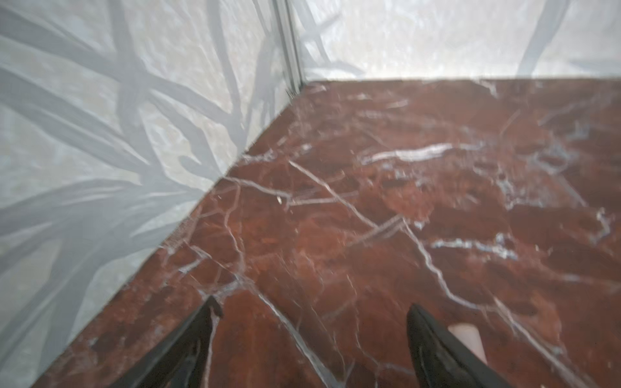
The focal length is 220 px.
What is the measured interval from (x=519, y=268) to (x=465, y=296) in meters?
0.044

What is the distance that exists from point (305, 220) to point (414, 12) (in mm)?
356

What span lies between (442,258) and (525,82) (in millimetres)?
299

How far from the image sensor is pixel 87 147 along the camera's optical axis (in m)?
0.215

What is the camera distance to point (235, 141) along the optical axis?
378 mm

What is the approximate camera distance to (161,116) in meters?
0.268

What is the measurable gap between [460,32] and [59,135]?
1.672ft

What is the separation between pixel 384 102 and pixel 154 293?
14.20 inches

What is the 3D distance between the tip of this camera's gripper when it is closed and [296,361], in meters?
0.070

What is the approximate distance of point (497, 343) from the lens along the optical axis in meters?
0.128

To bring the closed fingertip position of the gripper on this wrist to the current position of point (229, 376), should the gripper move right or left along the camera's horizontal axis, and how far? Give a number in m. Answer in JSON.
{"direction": "left", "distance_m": 0.052}

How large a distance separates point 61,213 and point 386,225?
0.304 meters

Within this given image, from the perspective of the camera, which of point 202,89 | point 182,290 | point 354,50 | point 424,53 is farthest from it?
point 354,50

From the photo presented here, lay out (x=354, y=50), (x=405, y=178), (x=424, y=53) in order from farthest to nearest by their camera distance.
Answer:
(x=354, y=50) > (x=424, y=53) > (x=405, y=178)

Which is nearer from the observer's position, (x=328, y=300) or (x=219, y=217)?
(x=328, y=300)

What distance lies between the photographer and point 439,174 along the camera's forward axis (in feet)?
0.728

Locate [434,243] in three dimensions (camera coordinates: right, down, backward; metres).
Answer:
(0.100, 0.038, -0.175)

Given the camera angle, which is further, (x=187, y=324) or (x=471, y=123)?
(x=471, y=123)

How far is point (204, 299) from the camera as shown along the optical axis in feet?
0.594

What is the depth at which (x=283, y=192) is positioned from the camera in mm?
248

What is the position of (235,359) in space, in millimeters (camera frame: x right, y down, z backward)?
(-50, 106, -148)

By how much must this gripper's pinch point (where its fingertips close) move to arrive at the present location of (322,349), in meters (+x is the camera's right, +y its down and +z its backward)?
(0.009, 0.045, -0.049)

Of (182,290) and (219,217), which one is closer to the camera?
(182,290)

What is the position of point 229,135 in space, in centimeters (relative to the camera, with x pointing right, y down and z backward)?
(-13.4, -9.0, -36.5)

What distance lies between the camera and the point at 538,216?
0.569ft

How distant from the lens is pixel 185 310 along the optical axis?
178 millimetres

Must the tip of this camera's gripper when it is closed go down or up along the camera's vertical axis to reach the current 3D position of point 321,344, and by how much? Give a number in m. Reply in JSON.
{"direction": "down", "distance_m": 0.043}
